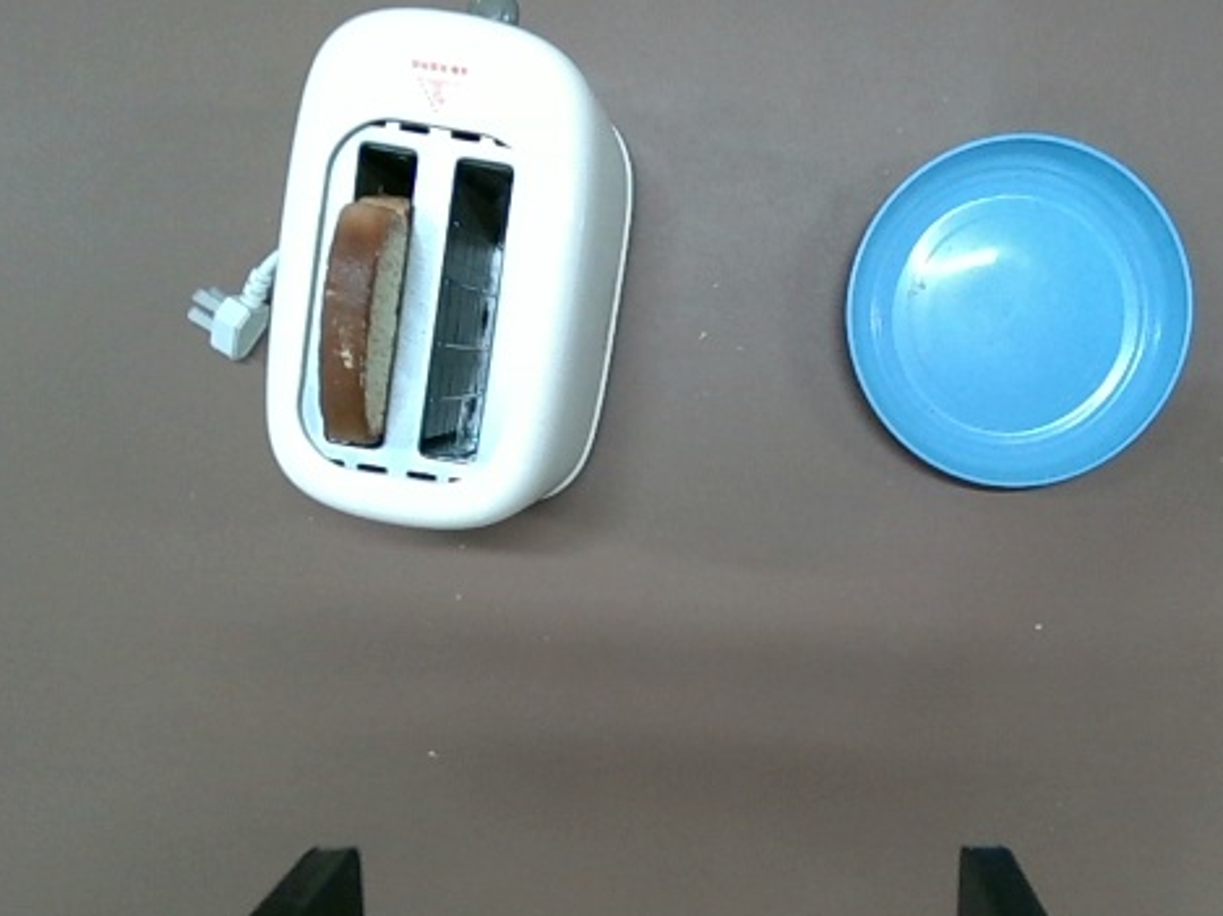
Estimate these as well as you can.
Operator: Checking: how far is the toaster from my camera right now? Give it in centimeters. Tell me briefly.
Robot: About 42.5 centimeters.
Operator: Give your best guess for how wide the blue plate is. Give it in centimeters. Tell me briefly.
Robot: About 19.6 centimeters across.
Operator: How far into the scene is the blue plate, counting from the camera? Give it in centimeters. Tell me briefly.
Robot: Somewhere near 58.8 centimeters.
